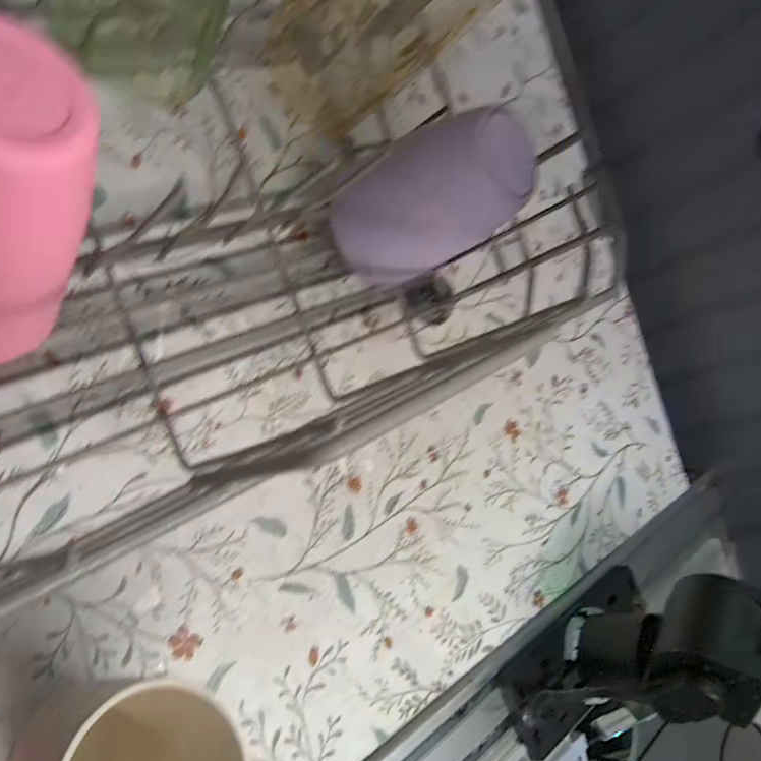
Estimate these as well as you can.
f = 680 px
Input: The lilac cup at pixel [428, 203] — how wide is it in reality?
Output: around 6.8 centimetres
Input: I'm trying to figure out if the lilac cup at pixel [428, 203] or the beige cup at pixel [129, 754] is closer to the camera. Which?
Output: the beige cup
